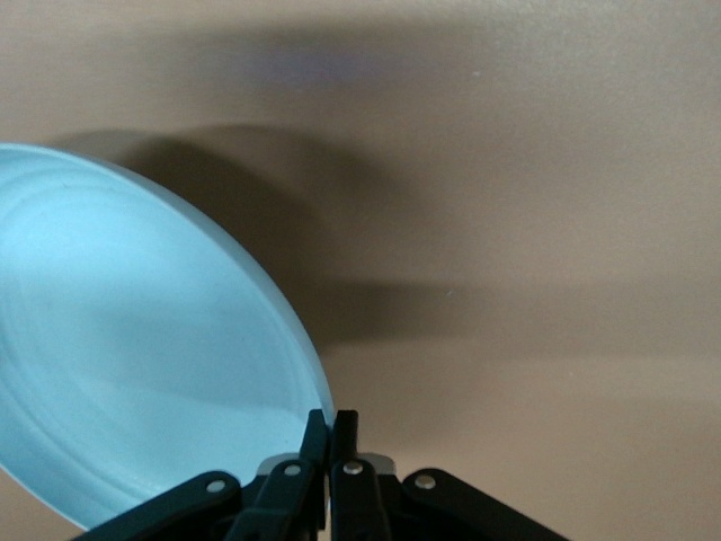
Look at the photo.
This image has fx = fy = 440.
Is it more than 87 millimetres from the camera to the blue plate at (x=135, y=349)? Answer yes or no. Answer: Yes
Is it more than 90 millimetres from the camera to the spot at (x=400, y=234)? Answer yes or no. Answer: Yes
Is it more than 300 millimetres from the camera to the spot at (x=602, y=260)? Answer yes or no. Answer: No
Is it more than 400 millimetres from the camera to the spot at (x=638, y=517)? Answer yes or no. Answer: No
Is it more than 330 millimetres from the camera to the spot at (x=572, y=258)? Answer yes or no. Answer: No
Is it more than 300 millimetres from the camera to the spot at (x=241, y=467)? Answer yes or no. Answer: No
